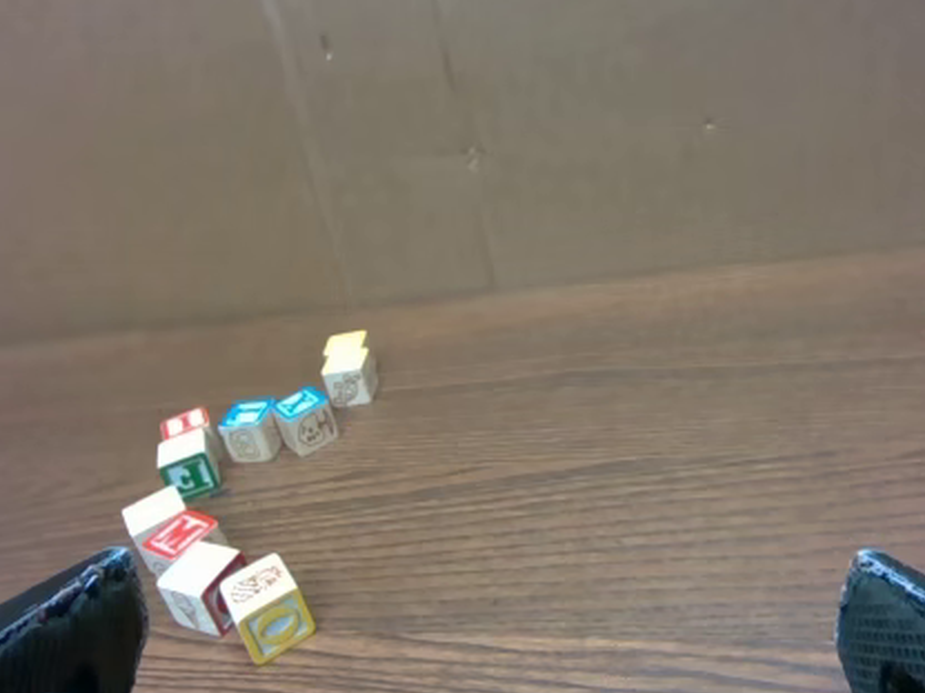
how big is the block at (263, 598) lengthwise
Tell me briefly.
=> Approximately 4.2 centimeters.
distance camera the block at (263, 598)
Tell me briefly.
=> About 32.2 centimeters.
